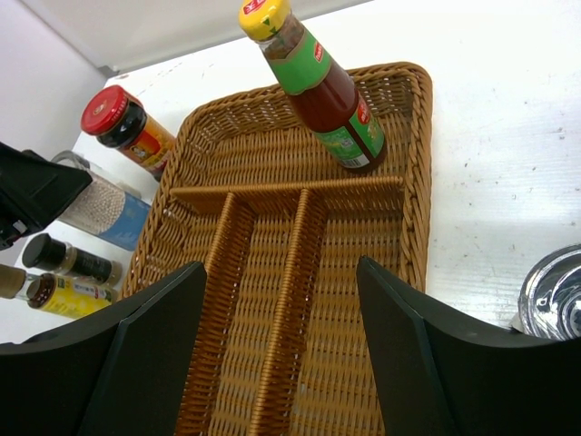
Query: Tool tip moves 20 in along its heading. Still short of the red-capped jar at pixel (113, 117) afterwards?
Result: no
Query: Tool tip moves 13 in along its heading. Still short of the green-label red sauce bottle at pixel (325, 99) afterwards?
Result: no
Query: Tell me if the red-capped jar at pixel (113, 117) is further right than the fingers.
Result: no
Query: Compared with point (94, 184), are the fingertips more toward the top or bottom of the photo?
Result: bottom
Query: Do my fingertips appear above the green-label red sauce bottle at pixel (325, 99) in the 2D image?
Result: no
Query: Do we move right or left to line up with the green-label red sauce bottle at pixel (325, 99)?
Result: right
